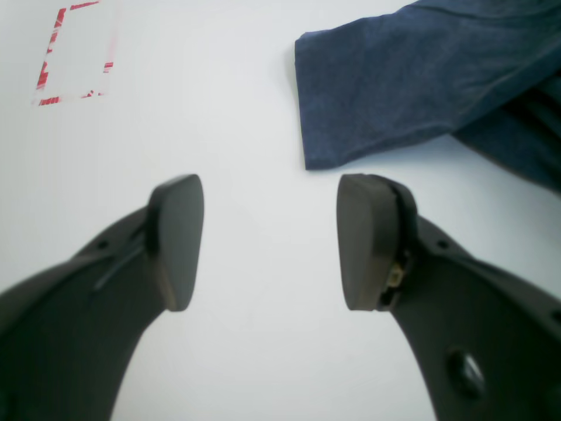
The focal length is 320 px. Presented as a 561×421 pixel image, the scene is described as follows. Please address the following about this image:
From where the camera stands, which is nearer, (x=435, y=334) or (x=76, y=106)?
(x=435, y=334)

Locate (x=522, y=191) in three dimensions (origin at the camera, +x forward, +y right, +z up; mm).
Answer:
(198, 152, 12)

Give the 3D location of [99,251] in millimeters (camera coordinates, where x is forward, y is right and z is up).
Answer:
(75, -43, -10)

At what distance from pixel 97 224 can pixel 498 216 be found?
0.927 feet

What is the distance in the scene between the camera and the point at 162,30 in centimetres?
33.8

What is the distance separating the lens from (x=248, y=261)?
0.702ft

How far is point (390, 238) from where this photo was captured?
8.2 centimetres

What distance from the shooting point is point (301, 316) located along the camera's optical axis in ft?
0.634

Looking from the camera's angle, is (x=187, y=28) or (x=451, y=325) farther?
(x=187, y=28)

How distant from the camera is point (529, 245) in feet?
0.606

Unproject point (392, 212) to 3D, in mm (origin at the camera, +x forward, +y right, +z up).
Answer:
(83, 29, -1)

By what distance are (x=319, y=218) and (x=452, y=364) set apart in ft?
0.490

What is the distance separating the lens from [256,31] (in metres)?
0.306

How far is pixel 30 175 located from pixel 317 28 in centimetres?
29.4

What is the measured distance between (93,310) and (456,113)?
0.231 meters

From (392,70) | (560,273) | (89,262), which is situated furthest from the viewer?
(392,70)

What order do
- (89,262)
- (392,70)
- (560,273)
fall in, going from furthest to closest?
(392,70)
(560,273)
(89,262)

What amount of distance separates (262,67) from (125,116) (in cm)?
13.4

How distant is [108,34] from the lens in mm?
355

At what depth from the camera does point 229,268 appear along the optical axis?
21.4cm

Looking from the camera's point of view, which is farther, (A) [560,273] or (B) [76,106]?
(B) [76,106]

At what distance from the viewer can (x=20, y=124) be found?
317 millimetres

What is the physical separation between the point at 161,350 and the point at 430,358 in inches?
6.89
